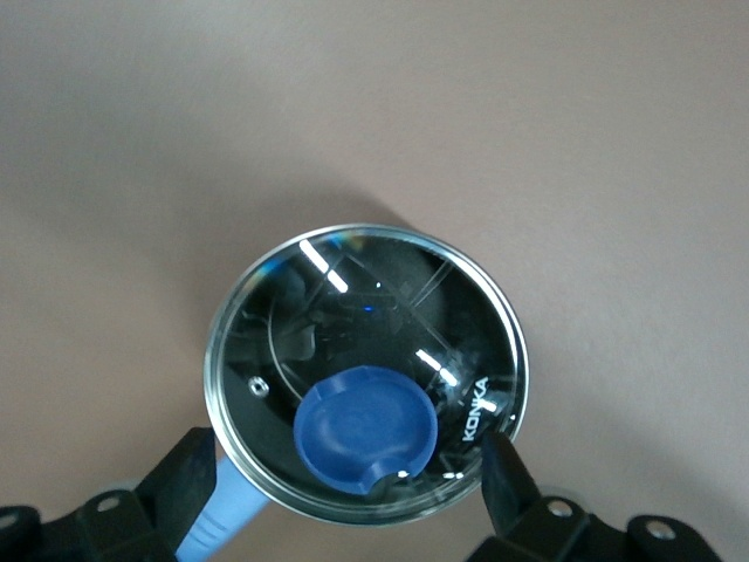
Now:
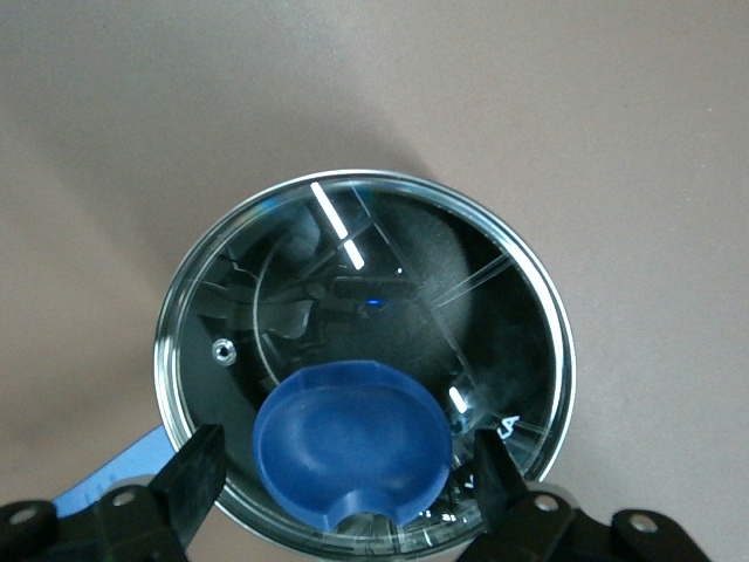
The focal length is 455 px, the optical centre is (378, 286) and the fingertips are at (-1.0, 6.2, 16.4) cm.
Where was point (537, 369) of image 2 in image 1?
[491, 338]
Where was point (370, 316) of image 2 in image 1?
[364, 323]
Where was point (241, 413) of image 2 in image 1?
[282, 431]
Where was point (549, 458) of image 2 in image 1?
[523, 395]
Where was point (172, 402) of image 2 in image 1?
[230, 437]
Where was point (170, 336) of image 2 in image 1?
[214, 387]
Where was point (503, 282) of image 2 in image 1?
[453, 280]
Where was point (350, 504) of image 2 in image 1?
[376, 471]
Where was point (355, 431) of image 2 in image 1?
[366, 418]
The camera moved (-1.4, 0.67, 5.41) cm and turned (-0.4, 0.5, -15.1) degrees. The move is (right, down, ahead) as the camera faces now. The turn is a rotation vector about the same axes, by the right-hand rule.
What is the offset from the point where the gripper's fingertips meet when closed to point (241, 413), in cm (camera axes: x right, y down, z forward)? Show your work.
In image 1: (282, 431)
Lens distortion: small, but the point shifts too little to triangulate reliably
Depth by eye ≈ 22.0 cm
Right of the camera = (x - centre x) · depth / focal length = (241 - 378) · 22.0 / 455 = -6.6 cm
Down from the camera = (y - centre y) · depth / focal length = (413 - 286) · 22.0 / 455 = 6.1 cm
Offset = (right, down, depth) - fingertips = (-6.6, 6.1, 22.0) - (-1.0, 6.2, 16.4) = (-5.6, -0.1, 5.6) cm
Between the fingers? no
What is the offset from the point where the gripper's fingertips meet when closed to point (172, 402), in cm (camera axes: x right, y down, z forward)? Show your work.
In image 1: (230, 437)
Lens distortion: small
Without the rotation = (230, 437) rotated by (0.4, -0.5, 15.1) degrees = (192, 390)
Shift in x = 192 - 172 = 20 px
Pixels from centre = 192 - 378 = -186 px
Depth = (focal length · move right - pixels from centre · move ahead) / shift = (455 · (-1.4) - (-186) · 5.41) / 20 = (-637 - (-1006.26)) / 20 = 369.26 / 20 = 18.5 cm
Right of the camera = (x - centre x) · depth / focal length = (172 - 378) · 18.5 / 455 = -8.4 cm
Down from the camera = (y - centre y) · depth / focal length = (402 - 286) · 18.5 / 455 = 4.7 cm
Offset = (right, down, depth) - fingertips = (-8.4, 4.7, 18.5) - (-1.0, 6.2, 16.4) = (-7.4, -1.5, 2.1) cm
Between the fingers? no
